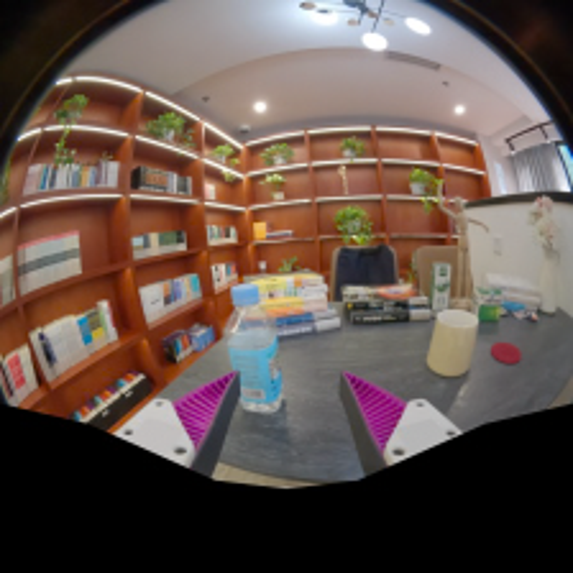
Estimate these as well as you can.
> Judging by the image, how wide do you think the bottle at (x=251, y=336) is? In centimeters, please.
5.6cm
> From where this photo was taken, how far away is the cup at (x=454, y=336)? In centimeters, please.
24.9cm
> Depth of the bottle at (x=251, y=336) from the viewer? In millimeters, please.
237mm
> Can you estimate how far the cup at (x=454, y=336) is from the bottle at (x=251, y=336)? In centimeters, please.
27.9cm
